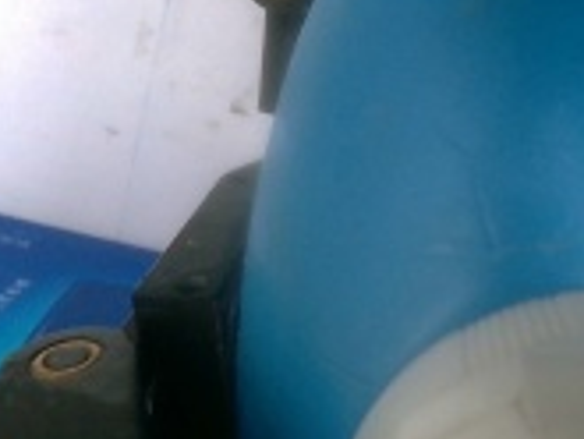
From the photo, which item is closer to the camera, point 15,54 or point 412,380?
point 412,380

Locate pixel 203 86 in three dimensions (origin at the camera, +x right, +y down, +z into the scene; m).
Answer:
(-0.038, -0.060, 0.354)

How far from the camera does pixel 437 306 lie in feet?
0.215

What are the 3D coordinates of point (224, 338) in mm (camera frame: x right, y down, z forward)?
(-6, 12, 83)

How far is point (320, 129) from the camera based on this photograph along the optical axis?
75mm

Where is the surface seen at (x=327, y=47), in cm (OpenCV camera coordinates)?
(0.4, -1.7, 7.6)

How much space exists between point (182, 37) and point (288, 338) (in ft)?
0.953

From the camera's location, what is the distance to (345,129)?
0.073m

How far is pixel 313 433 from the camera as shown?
0.075 m

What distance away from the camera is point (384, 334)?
0.069m

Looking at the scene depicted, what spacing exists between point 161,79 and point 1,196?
0.094 metres

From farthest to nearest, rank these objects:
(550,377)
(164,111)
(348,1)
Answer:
(164,111), (348,1), (550,377)

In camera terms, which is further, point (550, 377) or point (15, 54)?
point (15, 54)

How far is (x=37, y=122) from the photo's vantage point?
1.210ft

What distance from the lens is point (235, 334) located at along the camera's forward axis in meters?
0.085

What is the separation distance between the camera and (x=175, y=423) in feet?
0.275

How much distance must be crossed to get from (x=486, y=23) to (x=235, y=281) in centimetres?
3.9

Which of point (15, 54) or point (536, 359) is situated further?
point (15, 54)

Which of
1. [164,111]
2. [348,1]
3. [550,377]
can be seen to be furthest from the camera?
[164,111]

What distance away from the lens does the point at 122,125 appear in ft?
1.196
